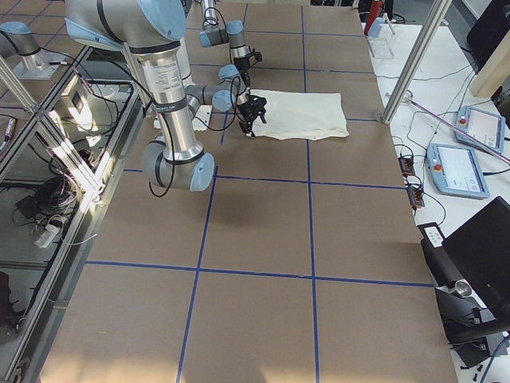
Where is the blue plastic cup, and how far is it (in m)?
(374, 27), 1.947 m
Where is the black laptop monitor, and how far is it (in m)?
(479, 250), 0.866 m
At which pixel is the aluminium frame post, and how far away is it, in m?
(435, 15), 1.021 m
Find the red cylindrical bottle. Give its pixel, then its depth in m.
(374, 12), 1.981 m
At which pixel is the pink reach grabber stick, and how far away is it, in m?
(409, 99), 1.685 m
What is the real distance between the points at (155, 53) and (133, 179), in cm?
70.8
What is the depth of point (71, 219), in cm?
193.4
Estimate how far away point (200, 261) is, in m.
1.036
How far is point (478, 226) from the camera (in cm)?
85.4
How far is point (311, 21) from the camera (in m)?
2.037
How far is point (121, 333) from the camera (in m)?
0.908
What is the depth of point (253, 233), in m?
1.098
